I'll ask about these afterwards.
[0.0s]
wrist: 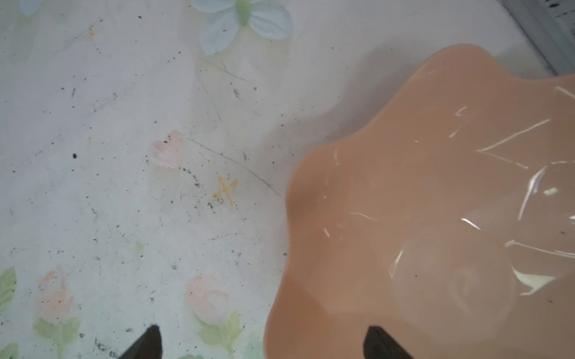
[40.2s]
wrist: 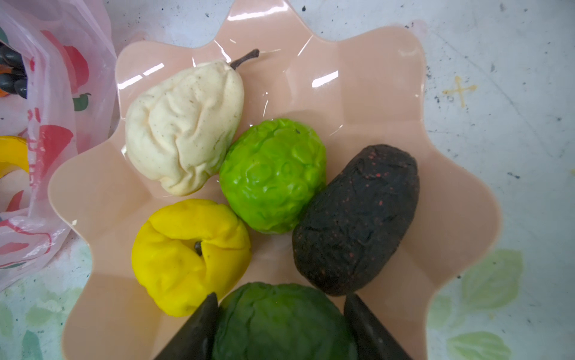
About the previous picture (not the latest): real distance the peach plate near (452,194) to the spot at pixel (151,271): 255mm
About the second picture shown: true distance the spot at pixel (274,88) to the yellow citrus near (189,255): 127mm
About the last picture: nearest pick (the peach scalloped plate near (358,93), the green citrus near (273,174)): the green citrus
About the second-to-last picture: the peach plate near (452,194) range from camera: 198mm
